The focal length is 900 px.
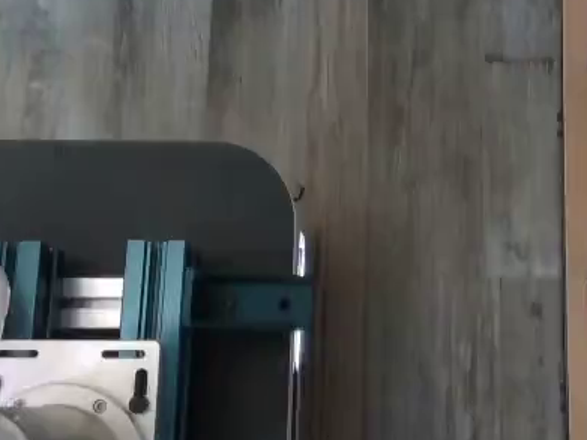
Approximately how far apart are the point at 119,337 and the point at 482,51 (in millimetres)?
618

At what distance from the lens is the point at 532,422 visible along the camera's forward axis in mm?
993

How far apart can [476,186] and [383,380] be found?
0.25m

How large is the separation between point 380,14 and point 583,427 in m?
0.55

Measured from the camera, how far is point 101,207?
74.7cm

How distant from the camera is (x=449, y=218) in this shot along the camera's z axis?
3.464 feet

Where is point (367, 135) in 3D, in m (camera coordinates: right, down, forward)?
(0.089, -0.102, 1.091)

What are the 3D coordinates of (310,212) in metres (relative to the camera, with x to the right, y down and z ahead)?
(0.020, -0.009, 1.080)

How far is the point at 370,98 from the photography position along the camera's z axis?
3.614ft

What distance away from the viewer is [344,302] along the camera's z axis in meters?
1.05

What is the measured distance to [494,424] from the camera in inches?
39.30

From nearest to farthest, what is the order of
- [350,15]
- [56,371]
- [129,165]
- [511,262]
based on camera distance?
[56,371] < [129,165] < [511,262] < [350,15]

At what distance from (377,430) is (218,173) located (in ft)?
1.37

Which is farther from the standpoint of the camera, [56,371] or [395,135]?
[395,135]

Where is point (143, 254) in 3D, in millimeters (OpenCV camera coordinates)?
(-108, 25, 669)

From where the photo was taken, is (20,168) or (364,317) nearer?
(20,168)

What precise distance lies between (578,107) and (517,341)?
273 millimetres

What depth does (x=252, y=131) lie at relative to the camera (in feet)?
3.65

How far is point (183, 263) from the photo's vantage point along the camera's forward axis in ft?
2.17

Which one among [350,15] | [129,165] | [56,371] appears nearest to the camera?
[56,371]

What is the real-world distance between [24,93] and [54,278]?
511mm

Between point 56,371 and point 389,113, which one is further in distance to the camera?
point 389,113

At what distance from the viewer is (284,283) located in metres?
0.70
